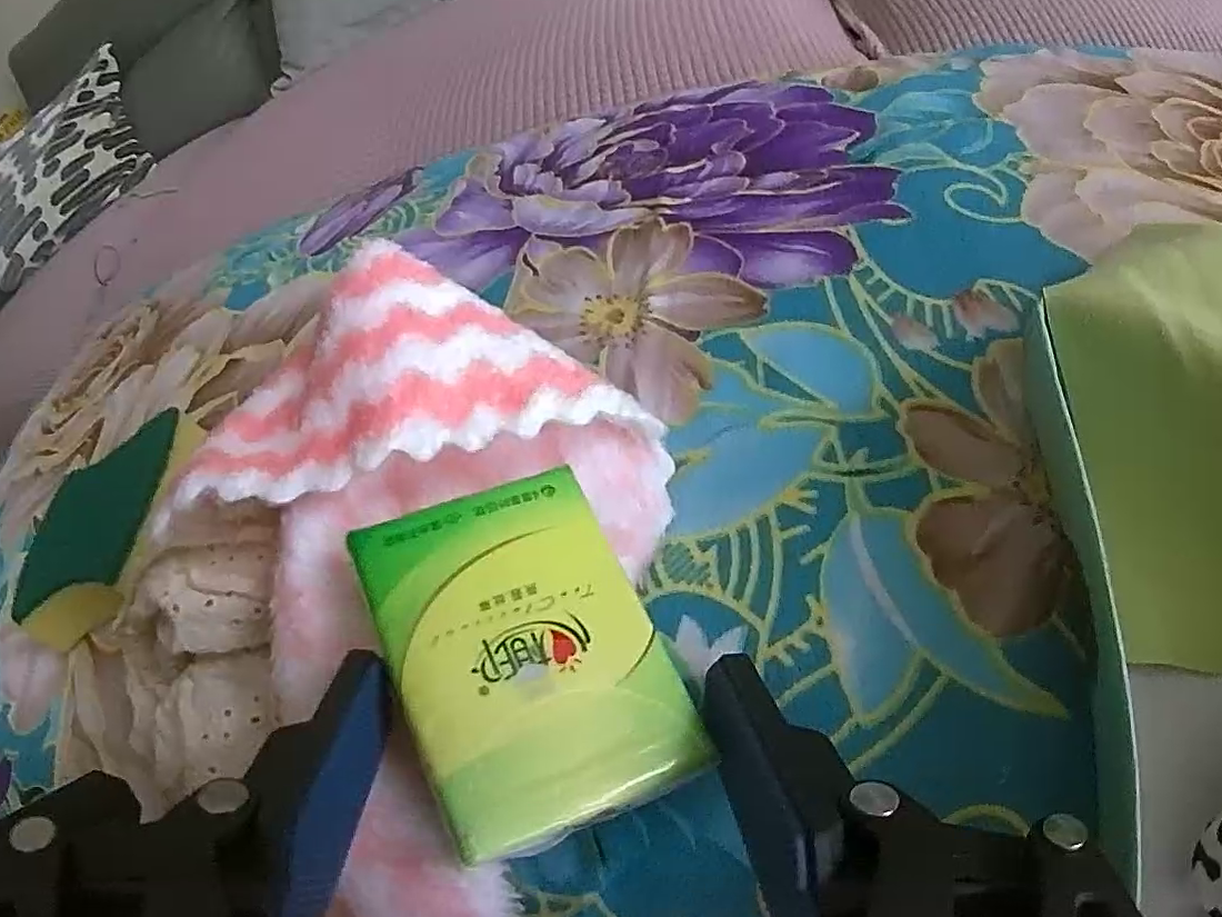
### If this photo were rotated 90 degrees counterclockwise, would the sponge end up above or below the green tissue pack?
Below.

### If this image were shown on a transparent display and viewed from its back, is the green tissue pack to the left or right of the sponge?
Left.

### For an observer way out past the sponge and the green tissue pack, facing the camera, which would be the background object, the green tissue pack or the sponge?
The green tissue pack.

